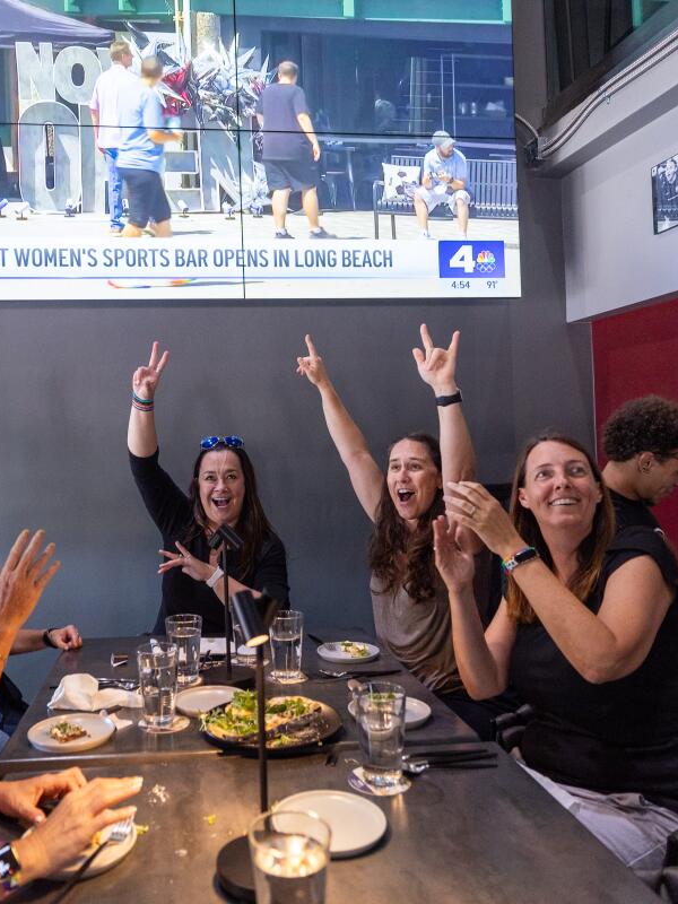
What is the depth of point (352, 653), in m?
2.39
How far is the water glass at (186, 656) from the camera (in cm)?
223.0
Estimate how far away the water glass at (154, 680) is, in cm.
179.8
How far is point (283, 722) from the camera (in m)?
1.70
